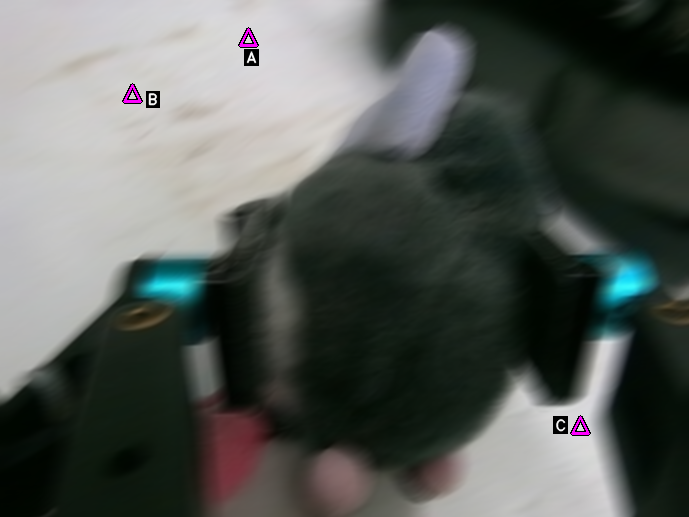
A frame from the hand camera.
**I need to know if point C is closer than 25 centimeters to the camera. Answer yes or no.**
yes

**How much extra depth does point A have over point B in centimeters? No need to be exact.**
4

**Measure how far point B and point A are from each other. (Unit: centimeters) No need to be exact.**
9

